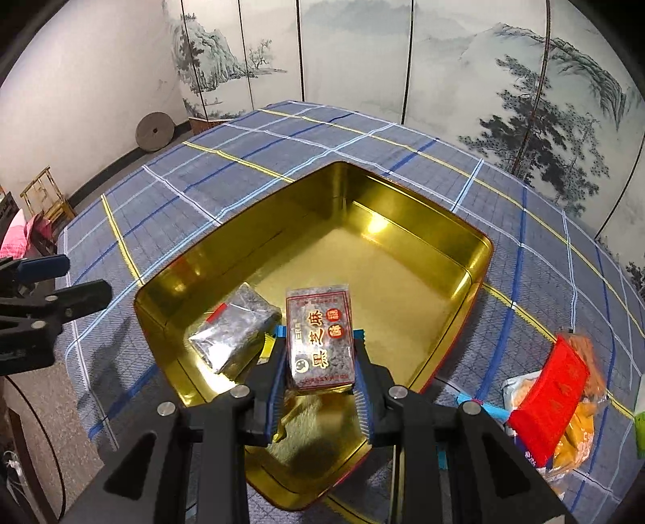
* **depth at the spot at pixel 215,240:** 7.1 inches.
* **depth at the spot at pixel 423,148:** 14.7 inches.
* **depth at the spot at pixel 373,209:** 9.9 inches.
* **depth at the spot at pixel 188,332:** 7.1 inches.
* **depth at the spot at pixel 474,397:** 5.6 inches.
* **depth at the spot at pixel 496,172:** 13.6 inches.
* **d(the spot at pixel 373,209, the spot at pixel 162,163):** 16.5 inches.
